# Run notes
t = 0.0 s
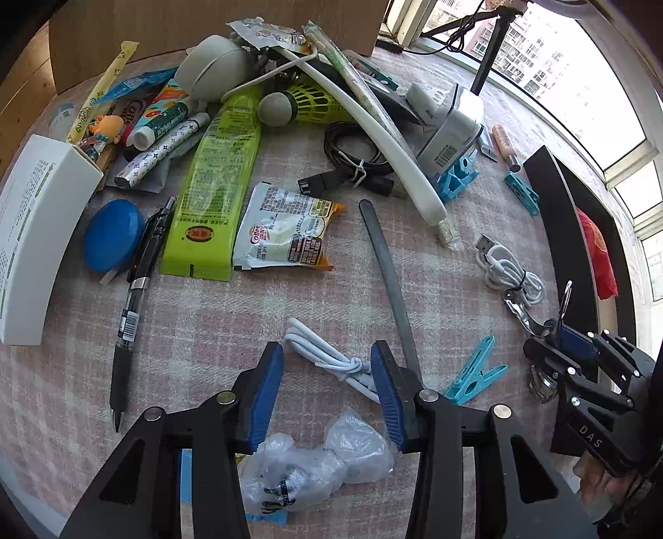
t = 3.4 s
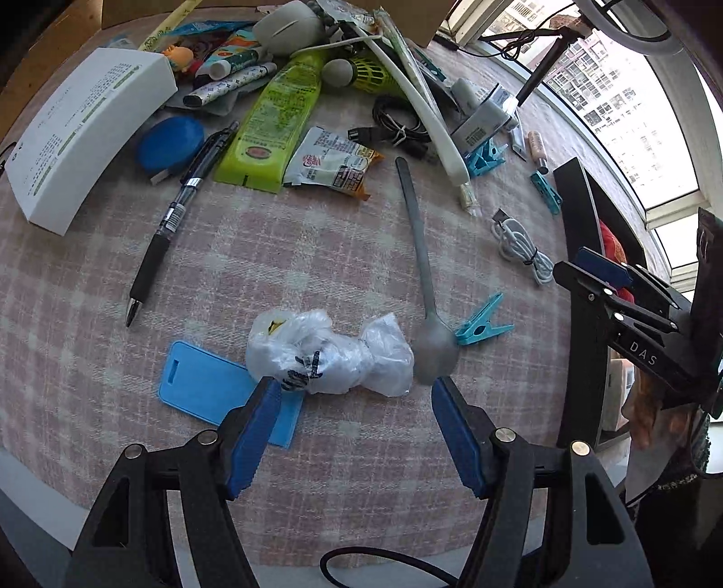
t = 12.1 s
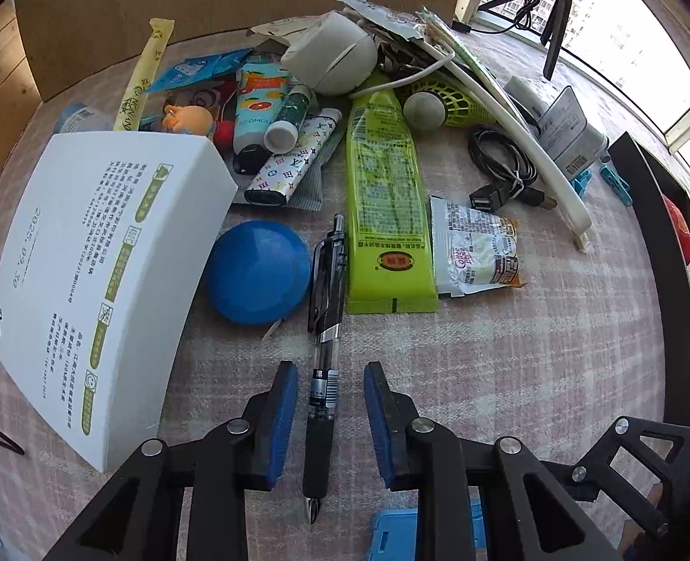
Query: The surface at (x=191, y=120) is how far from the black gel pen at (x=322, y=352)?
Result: Around 13.8 cm, point to point.
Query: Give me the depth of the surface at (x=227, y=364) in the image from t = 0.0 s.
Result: Depth: 12.1 cm.
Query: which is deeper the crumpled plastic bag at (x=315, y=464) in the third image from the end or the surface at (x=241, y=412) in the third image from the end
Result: The farther one is the crumpled plastic bag at (x=315, y=464) in the third image from the end.
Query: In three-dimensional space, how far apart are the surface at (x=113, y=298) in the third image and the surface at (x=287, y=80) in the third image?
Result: I'd say 17.4 cm.
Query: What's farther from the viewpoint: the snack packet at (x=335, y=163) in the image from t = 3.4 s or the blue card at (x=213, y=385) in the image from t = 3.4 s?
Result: The snack packet, I'd say.
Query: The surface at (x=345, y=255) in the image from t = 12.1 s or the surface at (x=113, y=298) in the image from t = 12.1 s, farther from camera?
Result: It would be the surface at (x=345, y=255) in the image from t = 12.1 s.
